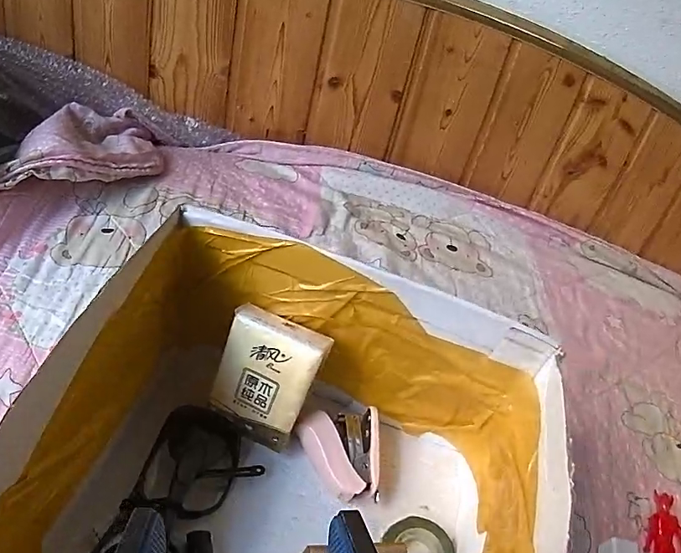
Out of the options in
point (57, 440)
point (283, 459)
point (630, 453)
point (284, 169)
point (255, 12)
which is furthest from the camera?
point (284, 169)

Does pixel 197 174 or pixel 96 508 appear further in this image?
pixel 197 174

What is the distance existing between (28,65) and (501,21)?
0.503 metres

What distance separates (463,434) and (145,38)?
0.494 m

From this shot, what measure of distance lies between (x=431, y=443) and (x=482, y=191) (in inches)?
14.01

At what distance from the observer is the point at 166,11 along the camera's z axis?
47.6 cm

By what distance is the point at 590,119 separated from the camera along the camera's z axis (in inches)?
20.49

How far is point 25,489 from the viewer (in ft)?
0.581

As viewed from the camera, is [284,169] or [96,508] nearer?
[96,508]

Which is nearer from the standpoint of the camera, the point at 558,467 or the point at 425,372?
the point at 558,467

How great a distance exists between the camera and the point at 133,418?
283 mm

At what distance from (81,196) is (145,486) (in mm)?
309

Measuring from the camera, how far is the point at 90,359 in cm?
21.8

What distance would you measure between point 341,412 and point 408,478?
0.063m

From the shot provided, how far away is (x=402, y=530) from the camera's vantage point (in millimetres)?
276

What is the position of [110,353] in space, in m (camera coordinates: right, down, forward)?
(-0.114, 0.036, 0.237)

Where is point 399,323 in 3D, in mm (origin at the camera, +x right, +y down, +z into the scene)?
(33, 25, 285)

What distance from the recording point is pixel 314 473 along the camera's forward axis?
299 mm

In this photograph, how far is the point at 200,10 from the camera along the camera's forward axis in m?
0.477

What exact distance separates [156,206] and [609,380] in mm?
460

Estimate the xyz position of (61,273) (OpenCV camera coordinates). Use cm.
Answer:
(-22.2, -1.1, 37.3)

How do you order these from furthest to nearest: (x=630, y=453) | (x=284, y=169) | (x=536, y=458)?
1. (x=284, y=169)
2. (x=630, y=453)
3. (x=536, y=458)

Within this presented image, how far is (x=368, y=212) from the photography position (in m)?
0.534
